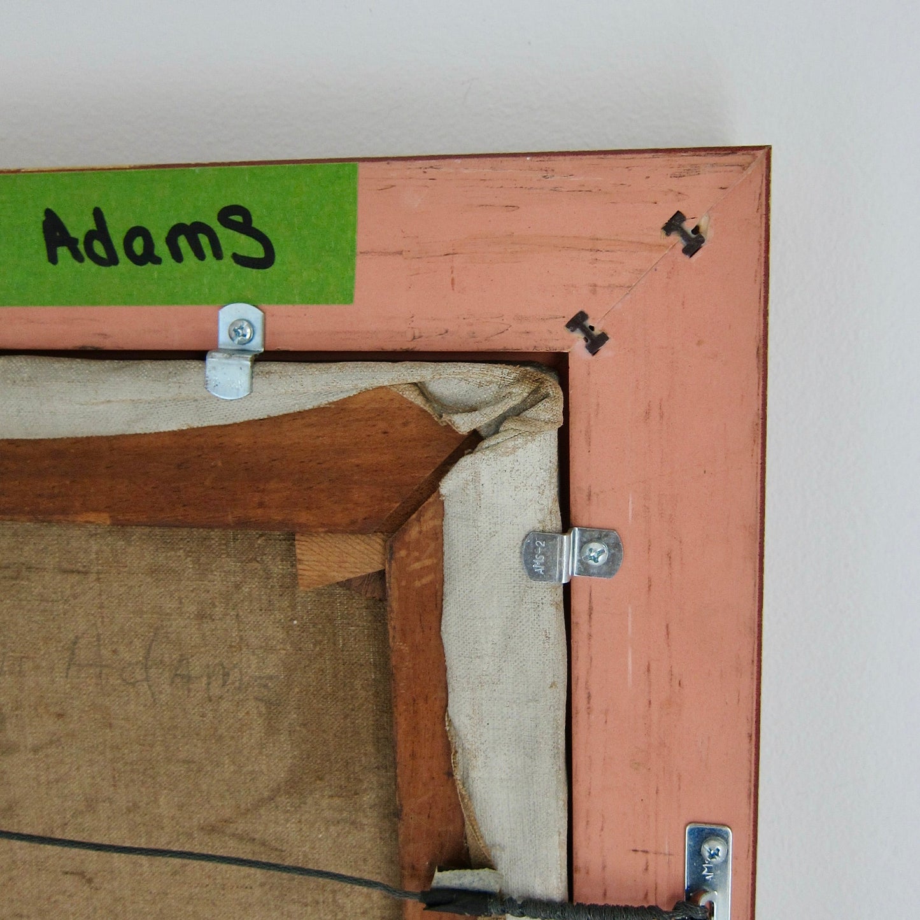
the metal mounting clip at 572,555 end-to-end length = 3.1 cm.
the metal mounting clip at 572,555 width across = 1.6 cm.
